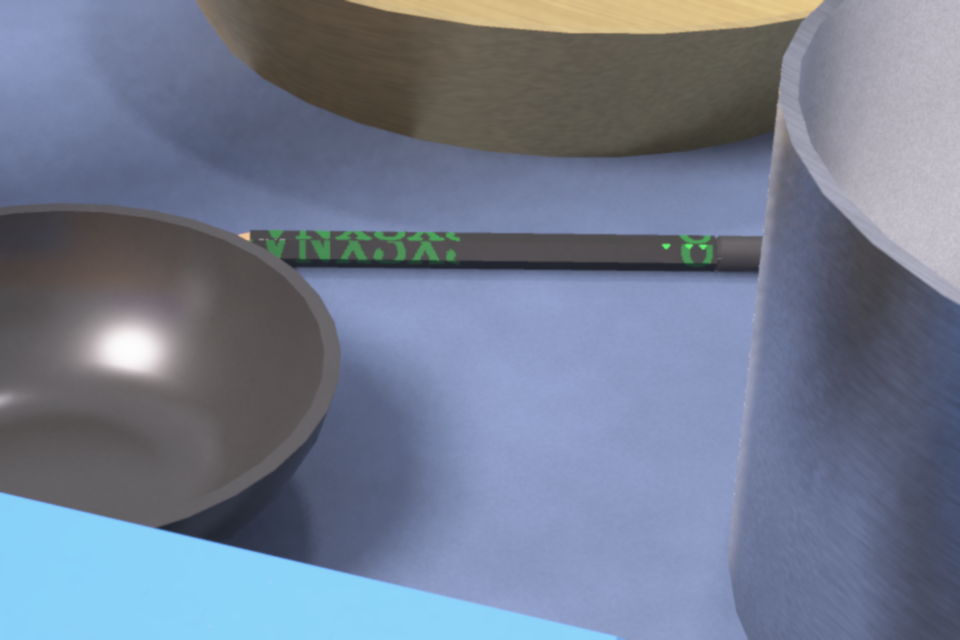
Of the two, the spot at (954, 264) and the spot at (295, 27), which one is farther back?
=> the spot at (295, 27)
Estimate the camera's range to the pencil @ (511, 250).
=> 45.3 cm
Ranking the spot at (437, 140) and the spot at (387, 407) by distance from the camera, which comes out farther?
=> the spot at (437, 140)
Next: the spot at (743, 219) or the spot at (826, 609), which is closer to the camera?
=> the spot at (826, 609)
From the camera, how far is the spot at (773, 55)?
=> 47.9 cm
